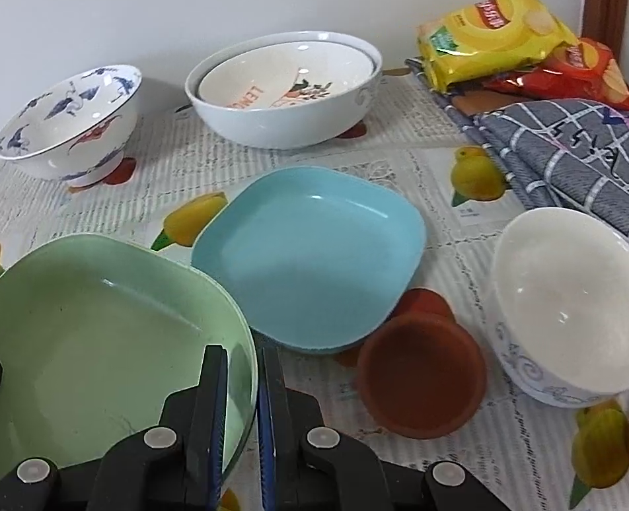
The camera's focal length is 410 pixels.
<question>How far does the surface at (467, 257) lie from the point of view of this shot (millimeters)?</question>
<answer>282 millimetres</answer>
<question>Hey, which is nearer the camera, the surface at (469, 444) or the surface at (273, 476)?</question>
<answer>the surface at (273, 476)</answer>
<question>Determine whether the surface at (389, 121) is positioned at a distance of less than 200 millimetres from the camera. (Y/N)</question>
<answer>N</answer>
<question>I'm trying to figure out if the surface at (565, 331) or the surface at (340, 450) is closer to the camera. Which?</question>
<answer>the surface at (340, 450)</answer>
